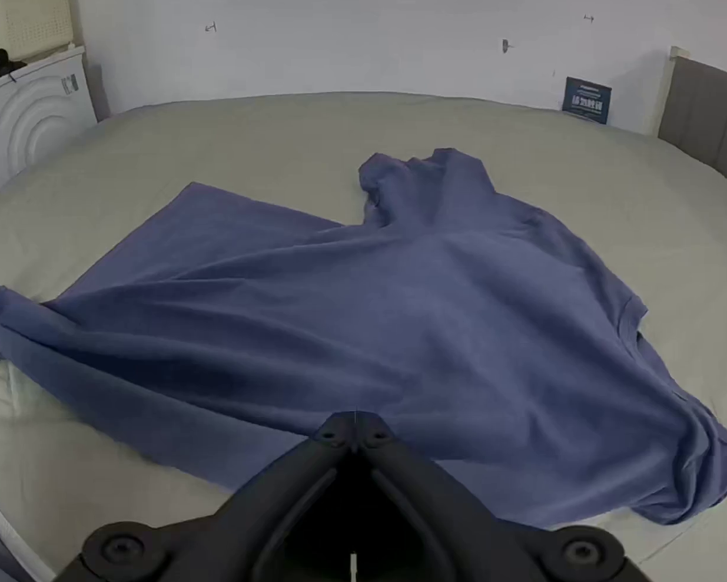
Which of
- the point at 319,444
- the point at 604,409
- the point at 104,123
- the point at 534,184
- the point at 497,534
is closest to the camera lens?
the point at 497,534

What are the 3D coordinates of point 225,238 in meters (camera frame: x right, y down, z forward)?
(-0.136, -0.050, 0.307)

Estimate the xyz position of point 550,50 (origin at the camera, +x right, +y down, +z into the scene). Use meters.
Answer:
(0.582, -0.723, 0.741)

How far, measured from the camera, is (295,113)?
0.700 meters

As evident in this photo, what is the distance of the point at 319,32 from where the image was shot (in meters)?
0.826

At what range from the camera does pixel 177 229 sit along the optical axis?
0.325 meters

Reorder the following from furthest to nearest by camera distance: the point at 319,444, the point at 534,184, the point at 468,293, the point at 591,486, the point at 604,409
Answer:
the point at 534,184 > the point at 468,293 > the point at 604,409 > the point at 591,486 > the point at 319,444

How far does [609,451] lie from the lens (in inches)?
6.35

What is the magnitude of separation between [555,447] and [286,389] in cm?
17.0

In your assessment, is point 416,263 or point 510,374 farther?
point 416,263

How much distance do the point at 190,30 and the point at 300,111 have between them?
0.683 meters

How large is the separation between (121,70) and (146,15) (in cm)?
27.3

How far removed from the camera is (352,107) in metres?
0.723

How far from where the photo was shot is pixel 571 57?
73.5 centimetres

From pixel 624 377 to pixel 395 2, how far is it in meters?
1.063

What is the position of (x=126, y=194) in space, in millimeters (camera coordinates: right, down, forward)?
(-363, -141, 413)

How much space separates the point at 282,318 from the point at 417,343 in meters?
0.093

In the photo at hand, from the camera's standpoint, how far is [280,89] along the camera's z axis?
972mm

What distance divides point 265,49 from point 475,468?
120.3 centimetres

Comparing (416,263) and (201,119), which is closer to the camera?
(416,263)

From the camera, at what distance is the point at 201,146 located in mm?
546

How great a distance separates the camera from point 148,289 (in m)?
0.233

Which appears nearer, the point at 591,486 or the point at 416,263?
the point at 591,486
